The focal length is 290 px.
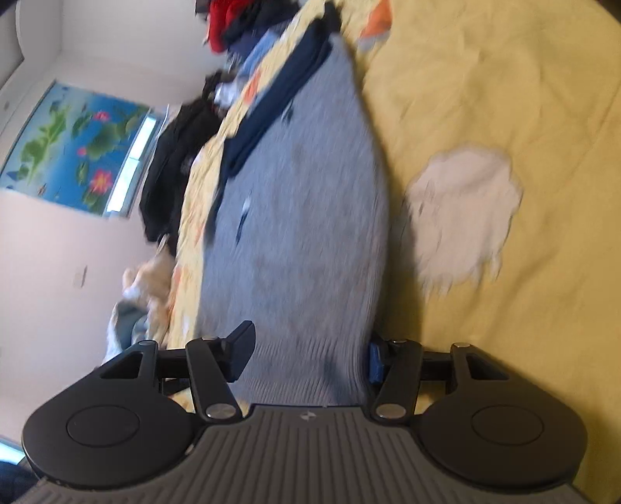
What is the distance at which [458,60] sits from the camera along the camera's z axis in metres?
0.127

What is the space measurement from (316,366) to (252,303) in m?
0.129

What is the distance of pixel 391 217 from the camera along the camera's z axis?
0.157m

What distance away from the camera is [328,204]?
0.704 ft

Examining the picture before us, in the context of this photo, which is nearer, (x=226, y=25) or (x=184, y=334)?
(x=184, y=334)

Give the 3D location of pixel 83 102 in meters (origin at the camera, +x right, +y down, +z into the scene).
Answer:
(-2.246, -1.584, 1.920)

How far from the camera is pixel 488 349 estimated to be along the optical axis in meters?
0.093

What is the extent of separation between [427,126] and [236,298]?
0.898ft

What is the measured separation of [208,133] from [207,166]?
0.322m

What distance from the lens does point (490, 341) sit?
93 millimetres

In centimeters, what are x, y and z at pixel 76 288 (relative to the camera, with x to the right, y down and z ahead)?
(-187.5, 23.5, 179.2)

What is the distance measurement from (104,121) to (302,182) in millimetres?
2945

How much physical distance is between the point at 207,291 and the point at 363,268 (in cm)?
36.8

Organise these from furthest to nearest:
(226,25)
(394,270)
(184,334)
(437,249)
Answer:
(226,25)
(184,334)
(394,270)
(437,249)

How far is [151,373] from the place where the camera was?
6.7cm

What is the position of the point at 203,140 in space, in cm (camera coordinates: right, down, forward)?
(-40.9, -47.1, 103.2)

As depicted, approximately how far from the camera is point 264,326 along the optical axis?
25.2cm

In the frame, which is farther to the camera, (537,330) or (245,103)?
(245,103)

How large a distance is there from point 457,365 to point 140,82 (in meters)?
3.465

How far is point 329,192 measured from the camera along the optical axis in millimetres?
217

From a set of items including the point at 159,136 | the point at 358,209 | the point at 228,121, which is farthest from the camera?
the point at 159,136

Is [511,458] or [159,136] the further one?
[159,136]

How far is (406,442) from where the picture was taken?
46 mm
